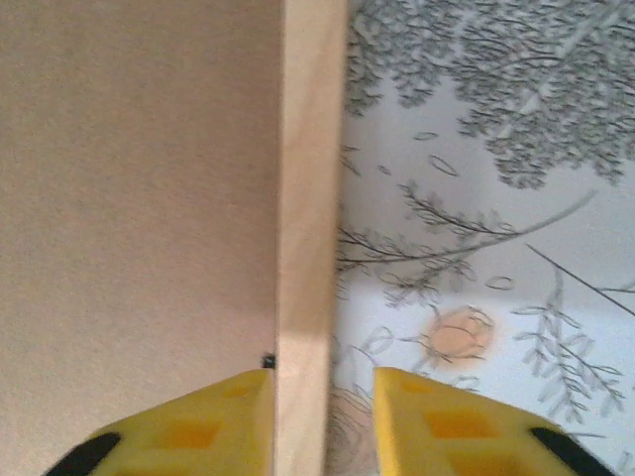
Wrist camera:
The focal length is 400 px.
Query: need distance the spot at [367, 186] to the spot at [285, 371]
I need it in inches.
Result: 2.4
Query: From the viewpoint of this shot, is the spot at [367, 186] under 2 in away? Answer yes or no.
Result: no
Query: Tell me the distance between the spot at [477, 207] and the spot at [221, 141]. I need it in inches.
Result: 3.0
Query: Say the depth of the spot at [400, 196]. I need it in inches.
Result: 4.5
Query: Quick one: depth of the spot at [285, 371], in inches?
Result: 4.6
Query: At what distance from the camera does the spot at [182, 193] appear, in inches?
Result: 4.8
